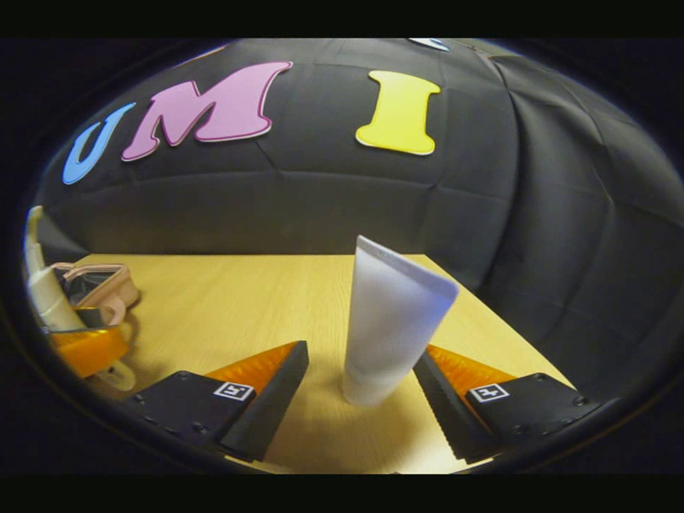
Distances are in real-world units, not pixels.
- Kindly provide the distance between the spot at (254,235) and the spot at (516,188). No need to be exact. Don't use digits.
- Twenty-eight inches.
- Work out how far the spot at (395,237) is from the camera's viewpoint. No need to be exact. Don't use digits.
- Nineteen inches.
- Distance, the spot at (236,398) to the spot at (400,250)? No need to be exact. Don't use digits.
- Nineteen inches.
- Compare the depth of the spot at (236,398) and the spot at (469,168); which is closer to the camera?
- The spot at (236,398).
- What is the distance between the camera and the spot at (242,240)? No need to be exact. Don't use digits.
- Seventeen inches.
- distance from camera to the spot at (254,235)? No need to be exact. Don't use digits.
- Seventeen inches.
